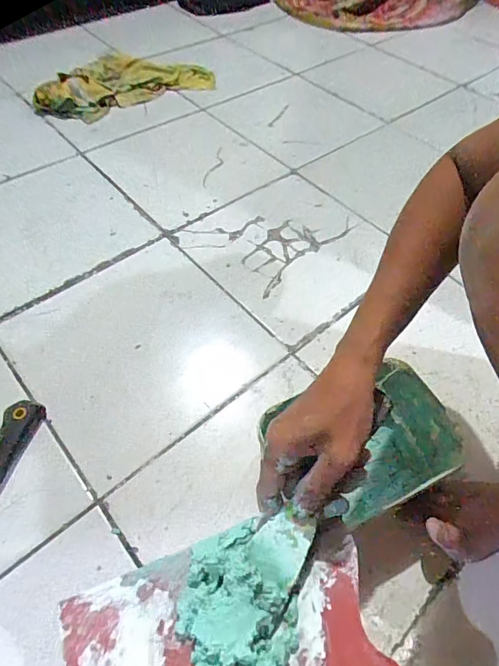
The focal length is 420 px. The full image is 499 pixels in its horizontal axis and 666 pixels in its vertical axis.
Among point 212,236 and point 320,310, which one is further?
point 212,236

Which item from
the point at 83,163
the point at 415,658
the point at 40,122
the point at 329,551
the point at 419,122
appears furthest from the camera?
the point at 419,122

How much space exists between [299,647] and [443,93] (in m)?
1.159

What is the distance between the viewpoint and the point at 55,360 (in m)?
0.540

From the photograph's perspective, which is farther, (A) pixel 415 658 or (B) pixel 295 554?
(A) pixel 415 658

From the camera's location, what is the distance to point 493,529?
0.409 m

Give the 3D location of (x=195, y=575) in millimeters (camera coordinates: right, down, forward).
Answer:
(-39, 175, 303)

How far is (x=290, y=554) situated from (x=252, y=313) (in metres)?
0.363

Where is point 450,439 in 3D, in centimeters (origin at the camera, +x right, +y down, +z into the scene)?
(21.6, 11.4, 44.9)

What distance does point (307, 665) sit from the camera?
276 millimetres

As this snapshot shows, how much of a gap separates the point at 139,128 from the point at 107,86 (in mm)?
126

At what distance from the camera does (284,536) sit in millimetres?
307

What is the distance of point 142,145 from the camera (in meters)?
0.849

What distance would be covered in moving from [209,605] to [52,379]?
0.352 metres

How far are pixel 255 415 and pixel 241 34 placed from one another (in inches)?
45.24

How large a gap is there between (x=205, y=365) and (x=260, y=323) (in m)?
0.103

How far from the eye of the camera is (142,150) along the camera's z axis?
0.842 m

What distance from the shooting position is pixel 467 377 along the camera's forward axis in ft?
1.881

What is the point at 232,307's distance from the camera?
2.016ft

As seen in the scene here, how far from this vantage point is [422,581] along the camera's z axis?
1.406ft

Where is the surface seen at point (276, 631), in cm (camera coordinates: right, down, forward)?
(1.8, 20.3, 28.5)

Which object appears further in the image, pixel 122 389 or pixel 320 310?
pixel 320 310

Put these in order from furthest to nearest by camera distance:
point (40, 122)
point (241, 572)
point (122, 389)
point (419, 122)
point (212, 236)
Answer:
point (419, 122) → point (40, 122) → point (212, 236) → point (122, 389) → point (241, 572)
